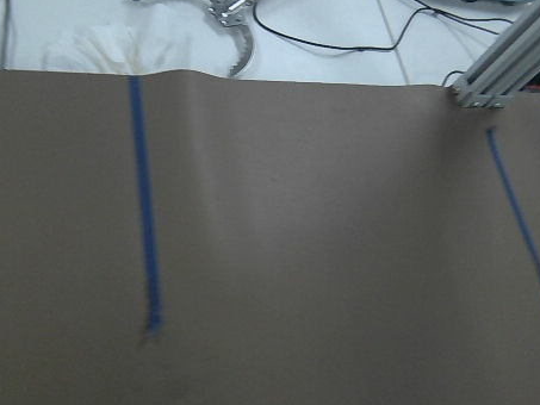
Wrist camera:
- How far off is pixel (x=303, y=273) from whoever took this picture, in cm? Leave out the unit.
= 48.1
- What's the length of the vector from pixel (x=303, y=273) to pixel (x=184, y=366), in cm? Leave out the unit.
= 13.1
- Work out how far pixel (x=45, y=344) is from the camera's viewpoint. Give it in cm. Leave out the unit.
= 38.7
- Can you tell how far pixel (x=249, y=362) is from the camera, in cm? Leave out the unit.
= 42.9
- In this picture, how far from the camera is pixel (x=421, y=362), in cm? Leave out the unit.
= 47.9
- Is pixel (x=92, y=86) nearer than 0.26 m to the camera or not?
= no
